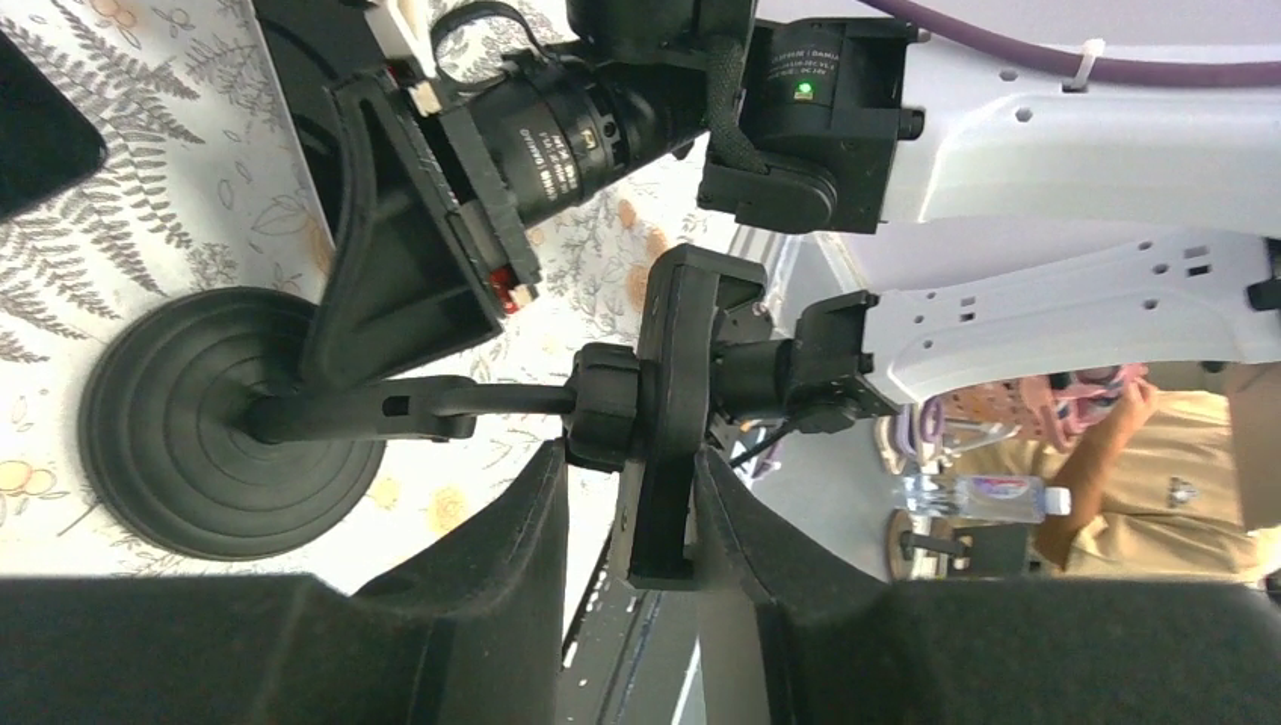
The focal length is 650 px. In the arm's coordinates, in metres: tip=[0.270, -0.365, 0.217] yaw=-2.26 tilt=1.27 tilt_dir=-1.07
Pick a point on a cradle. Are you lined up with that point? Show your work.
Cradle: pixel (674, 378)
Where the gripper would land, going straight down: (634, 451)
Gap right in the picture ≈ -0.005 m (as if seen from straight overhead; perspective puts the point's pixel right of the landing spot)
Gap up in the picture ≈ 0.014 m
Picture right, in the arm's axes = (cos(yaw), sin(yaw)) = (cos(-2.26), sin(-2.26)) = (-0.636, -0.772)
Picture up, in the arm's axes = (-sin(yaw), cos(yaw)) = (0.772, -0.636)
Move = gap right × picture right + gap up × picture up = -0.005 × (-0.636, -0.772) + 0.014 × (0.772, -0.636) = (0.014, -0.005) m
Target = tip + move = (0.270, -0.365) + (0.014, -0.005) = (0.284, -0.370) m
Distance to move = √(0.014² + (-0.005)²) = 0.015 m
Lined up (within 0.02 m)? 0.015 < 0.02, so yes
